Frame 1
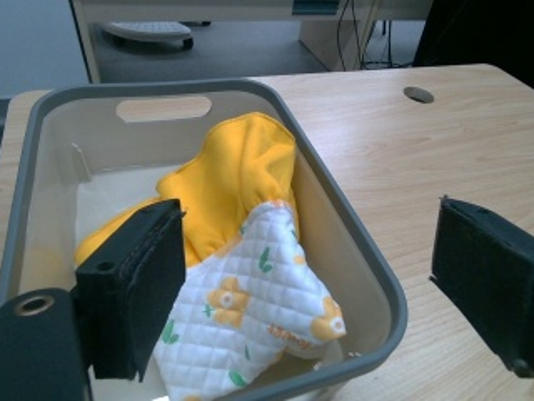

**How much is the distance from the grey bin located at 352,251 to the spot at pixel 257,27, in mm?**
about 2199 millimeters

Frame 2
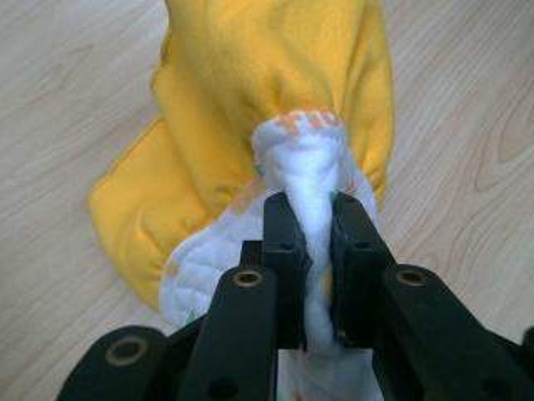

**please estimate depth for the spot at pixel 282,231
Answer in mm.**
about 82 millimeters

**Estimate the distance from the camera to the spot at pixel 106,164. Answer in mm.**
about 233 millimeters

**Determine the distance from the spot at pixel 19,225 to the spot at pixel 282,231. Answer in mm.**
about 207 millimeters

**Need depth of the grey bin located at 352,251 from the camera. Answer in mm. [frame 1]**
about 228 millimeters

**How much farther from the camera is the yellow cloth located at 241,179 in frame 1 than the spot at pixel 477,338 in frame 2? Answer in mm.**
183 millimeters

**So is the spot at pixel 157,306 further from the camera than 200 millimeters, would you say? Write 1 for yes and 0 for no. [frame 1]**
0

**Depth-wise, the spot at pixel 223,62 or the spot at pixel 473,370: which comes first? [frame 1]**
the spot at pixel 473,370

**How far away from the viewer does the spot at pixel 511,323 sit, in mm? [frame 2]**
about 193 millimeters

